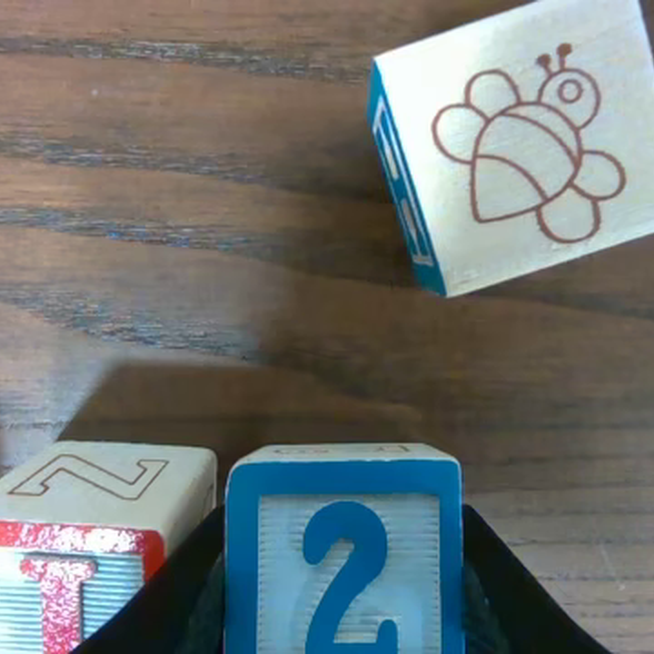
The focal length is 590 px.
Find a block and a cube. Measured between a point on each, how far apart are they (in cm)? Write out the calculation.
Block: at (344, 518), depth ≈ 7.5 cm
Cube: at (57, 542), depth ≈ 7.5 cm
Gap across the image ≈ 3.7 cm
Depth gap = 7.5 − 7.5 = 0.0 cm
Straight-line distance = √(gap across the image² + depth gap²) = √(3.7² + 0.0²) = 3.7 cm
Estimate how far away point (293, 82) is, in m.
0.096
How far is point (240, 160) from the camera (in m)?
0.098
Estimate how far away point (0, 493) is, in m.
0.082
